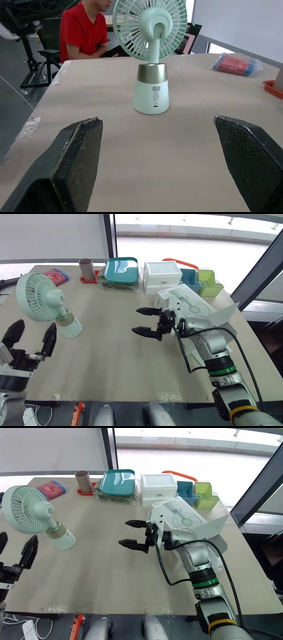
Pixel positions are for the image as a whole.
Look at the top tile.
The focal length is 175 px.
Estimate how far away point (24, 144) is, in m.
0.286
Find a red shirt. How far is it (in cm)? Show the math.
Location: (86, 33)
Endpoints: (59, 33), (106, 31)
Size in pixels = √((106 - 59)² + (33 - 31)²) = 47 px
Physical size ≈ 32.2 cm
Depth = focal length × physical size / size in pixels = 175 × 32.2 / 47 = 119.9 cm
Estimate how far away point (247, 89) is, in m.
0.458
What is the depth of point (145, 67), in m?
0.327
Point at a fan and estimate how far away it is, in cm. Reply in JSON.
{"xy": [151, 53], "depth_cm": 32.3}
